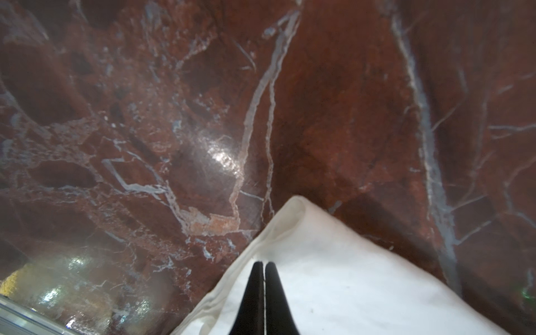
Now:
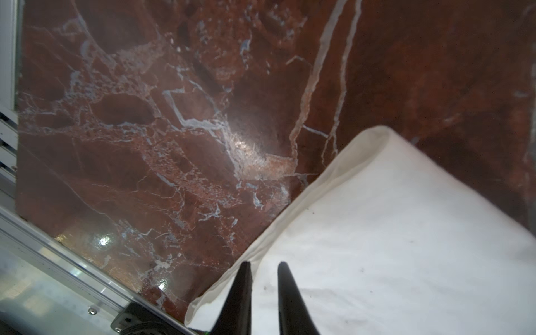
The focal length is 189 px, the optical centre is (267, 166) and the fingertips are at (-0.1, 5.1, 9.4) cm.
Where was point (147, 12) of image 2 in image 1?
[78, 93]
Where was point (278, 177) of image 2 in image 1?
[224, 233]
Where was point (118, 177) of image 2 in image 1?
[64, 234]
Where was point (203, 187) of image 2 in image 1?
[153, 242]
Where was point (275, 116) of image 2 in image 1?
[214, 183]
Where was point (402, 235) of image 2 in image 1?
[339, 281]
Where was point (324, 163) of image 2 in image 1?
[264, 221]
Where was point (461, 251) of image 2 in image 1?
[389, 293]
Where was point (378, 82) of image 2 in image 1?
[300, 158]
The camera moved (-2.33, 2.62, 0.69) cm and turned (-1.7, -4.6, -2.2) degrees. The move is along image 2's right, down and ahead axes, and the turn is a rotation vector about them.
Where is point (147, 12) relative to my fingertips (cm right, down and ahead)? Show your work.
Match in image 1: (78, 93)
Lens distortion: small
Without the rotation = (78, 93) rotated by (1.7, 4.6, 2.2) degrees = (107, 85)
Parallax in y = 85 - 12 = 73 px
Pixels from centre = 85 - 166 = -81 px
Depth = (focal length * move down - pixels from centre * move ahead) / parallax = (189 * 2.62 - (-81) * 0.69) / 73 = (495.18 - (-55.89)) / 73 = 551.07 / 73 = 7.5 cm
Right of the camera ~ -4.8 cm
Down from the camera ~ -5.8 cm
Offset = (right, down, depth) - fingertips = (-4.8, -5.8, 7.5) - (-0.1, 5.1, 9.4) = (-4.7, -10.9, -1.9) cm
Between the fingers? no
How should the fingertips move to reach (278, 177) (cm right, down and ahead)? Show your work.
Match in image 1: (224, 233)
Lens distortion: small
Without the rotation = (224, 233) rotated by (1.7, 4.6, 2.2) degrees = (238, 224)
Parallax in y = 224 - 177 = 47 px
Pixels from centre = 224 - 166 = 58 px
Depth = (focal length * move down - pixels from centre * move ahead) / parallax = (189 * 2.62 - 58 * 0.69) / 47 = (495.18 - 40.02) / 47 = 455.16 / 47 = 9.7 cm
Right of the camera = (x - centre x) * depth / focal length = (278 - 267) * 9.7 / 189 = 0.6 cm
Down from the camera = (y - centre y) * depth / focal length = (177 - 166) * 9.7 / 189 = 0.6 cm
Offset = (right, down, depth) - fingertips = (0.6, 0.6, 9.7) - (-0.1, 5.1, 9.4) = (0.7, -4.5, 0.3) cm
Between the fingers? no
